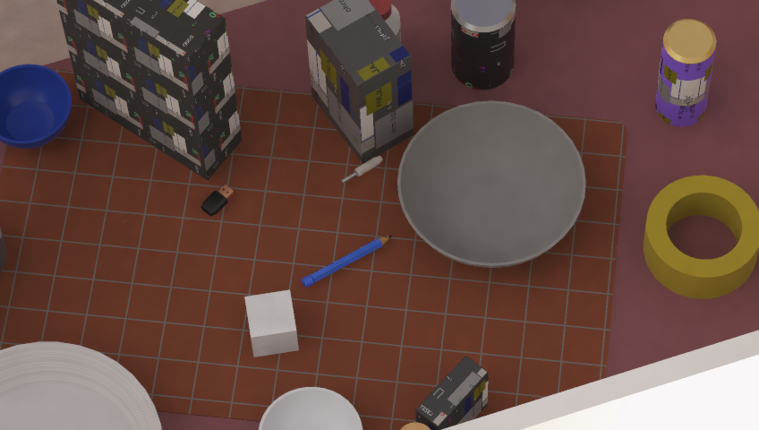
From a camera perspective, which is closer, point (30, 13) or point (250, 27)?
point (250, 27)

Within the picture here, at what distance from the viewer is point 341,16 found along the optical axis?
2.739m

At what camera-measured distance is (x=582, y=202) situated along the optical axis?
9.010 feet

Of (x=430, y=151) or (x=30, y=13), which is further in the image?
(x=30, y=13)

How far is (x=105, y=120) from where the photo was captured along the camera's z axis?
2874 millimetres

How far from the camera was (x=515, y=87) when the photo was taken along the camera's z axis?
2.882m

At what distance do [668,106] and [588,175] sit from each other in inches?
4.25

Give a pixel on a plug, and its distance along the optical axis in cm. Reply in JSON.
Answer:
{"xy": [217, 201], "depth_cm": 281.3}

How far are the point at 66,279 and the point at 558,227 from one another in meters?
0.501

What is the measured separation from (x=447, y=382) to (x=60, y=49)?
37.79 inches

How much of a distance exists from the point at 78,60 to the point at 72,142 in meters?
0.101

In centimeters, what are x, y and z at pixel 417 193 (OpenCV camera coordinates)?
(3.9, -2.1, 279.2)

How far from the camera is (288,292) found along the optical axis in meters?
2.722

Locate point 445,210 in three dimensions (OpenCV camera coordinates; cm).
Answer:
(6.7, -0.5, 280.7)

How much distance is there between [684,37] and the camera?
274.9cm

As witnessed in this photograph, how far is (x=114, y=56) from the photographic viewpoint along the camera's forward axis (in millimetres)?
2736

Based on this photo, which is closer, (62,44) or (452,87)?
(452,87)

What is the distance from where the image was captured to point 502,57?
283.2 cm
